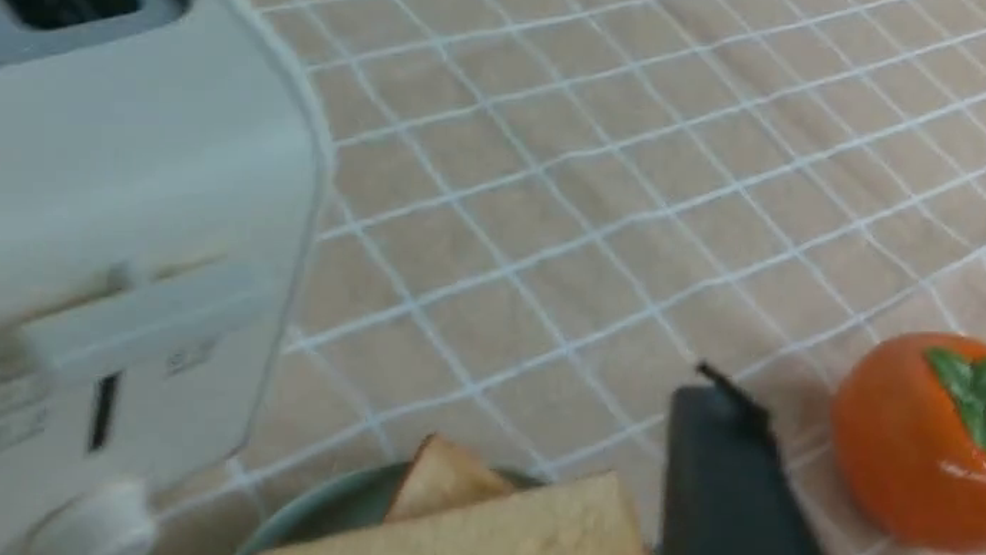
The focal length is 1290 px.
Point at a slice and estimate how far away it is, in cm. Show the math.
Position in the image: (450, 478)
Opposite edges: (432, 434), (449, 508)
Size in the image = √((449 - 432)² + (508 - 434)²) = 76 px
True size ≈ 2.4 cm
Distance = focal length · true size / size in the image = 1290 · 2.4 / 76 = 40.7 cm
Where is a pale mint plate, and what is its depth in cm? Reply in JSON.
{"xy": [348, 504], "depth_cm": 39.8}
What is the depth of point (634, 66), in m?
0.631
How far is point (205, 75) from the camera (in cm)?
28.3
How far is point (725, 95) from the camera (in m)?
0.642
